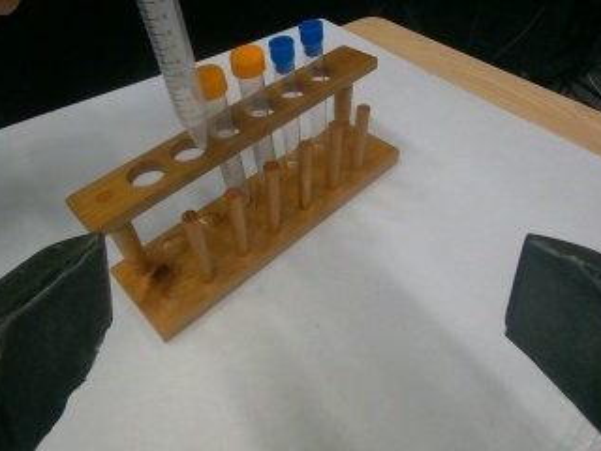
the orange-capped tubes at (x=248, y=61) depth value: 235 mm.
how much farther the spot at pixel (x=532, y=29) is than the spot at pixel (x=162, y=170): 1105 mm.
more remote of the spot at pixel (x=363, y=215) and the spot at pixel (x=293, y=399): The spot at pixel (x=363, y=215).
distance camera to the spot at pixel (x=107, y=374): 236 mm.
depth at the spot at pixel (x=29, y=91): 892 mm.
